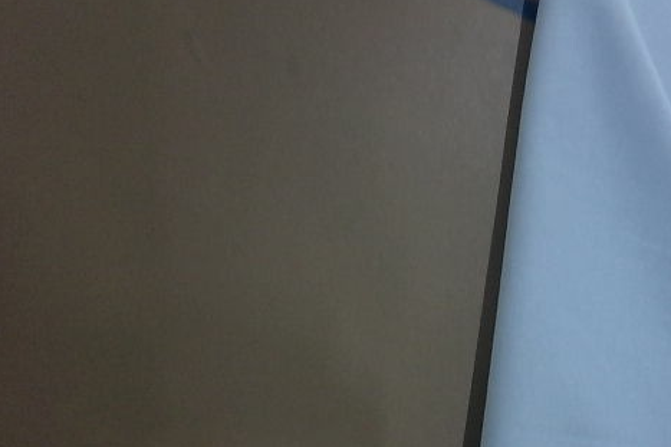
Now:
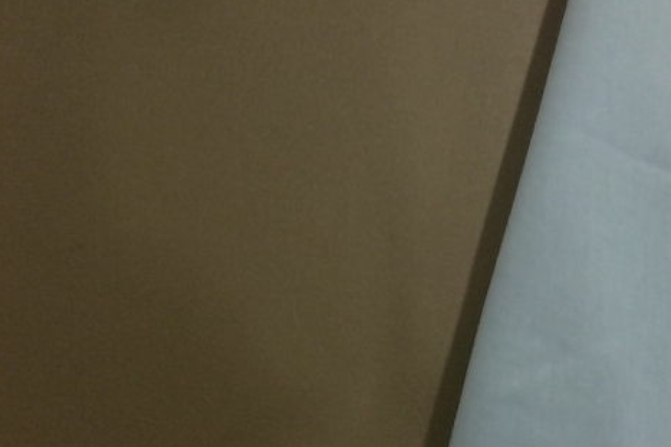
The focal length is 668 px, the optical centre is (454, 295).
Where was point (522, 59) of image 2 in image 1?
[468, 382]
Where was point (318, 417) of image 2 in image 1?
out of view
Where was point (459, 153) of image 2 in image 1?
out of view
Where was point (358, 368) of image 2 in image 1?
out of view
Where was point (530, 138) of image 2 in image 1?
[482, 440]
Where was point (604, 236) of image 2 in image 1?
out of view
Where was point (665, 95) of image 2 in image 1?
[570, 379]
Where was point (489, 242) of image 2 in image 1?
out of view
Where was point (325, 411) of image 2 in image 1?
out of view
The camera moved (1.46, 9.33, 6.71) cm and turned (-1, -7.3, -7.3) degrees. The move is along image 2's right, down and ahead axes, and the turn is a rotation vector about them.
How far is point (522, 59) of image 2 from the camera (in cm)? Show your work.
Match in image 1: (468, 382)
Lens distortion: small
Without the rotation = (468, 382) rotated by (1, 7.3, 7.3) degrees = (543, 378)
Disparity in y = 378 − 59 = 319 px
Pixels from centre = 378 − 295 = 83 px
Depth = (focal length × move down − pixels from centre × move ahead) ÷ disparity = (668 × 9.33 − 83 × 6.71) ÷ 319 = (6232.44 − 556.93) ÷ 319 = 5675.51 ÷ 319 = 17.8 cm
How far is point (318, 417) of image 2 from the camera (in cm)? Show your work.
Match in image 1: out of view, so can't triangulate
Depth ≈ 15.6 cm
